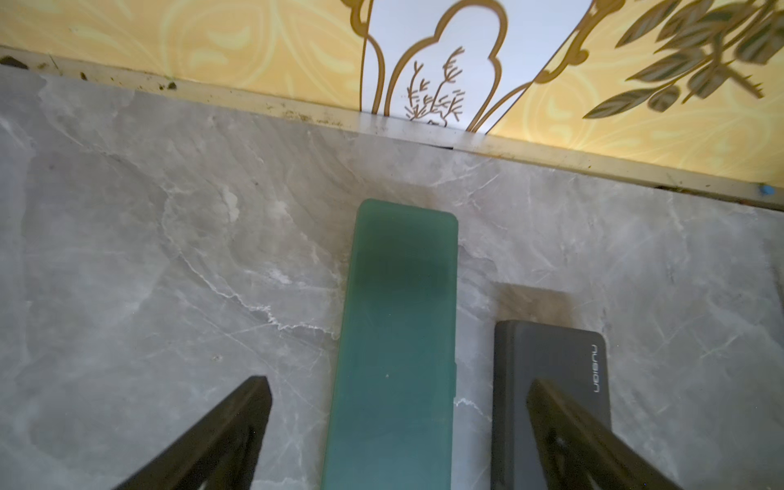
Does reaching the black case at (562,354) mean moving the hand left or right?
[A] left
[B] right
B
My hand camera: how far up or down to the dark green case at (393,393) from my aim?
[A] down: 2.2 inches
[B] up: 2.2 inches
A
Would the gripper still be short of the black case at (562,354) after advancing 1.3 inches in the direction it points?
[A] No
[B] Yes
B
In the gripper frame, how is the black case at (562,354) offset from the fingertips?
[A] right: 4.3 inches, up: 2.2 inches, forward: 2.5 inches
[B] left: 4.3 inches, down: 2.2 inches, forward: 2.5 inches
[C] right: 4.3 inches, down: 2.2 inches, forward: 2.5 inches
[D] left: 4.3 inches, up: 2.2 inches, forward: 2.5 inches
C
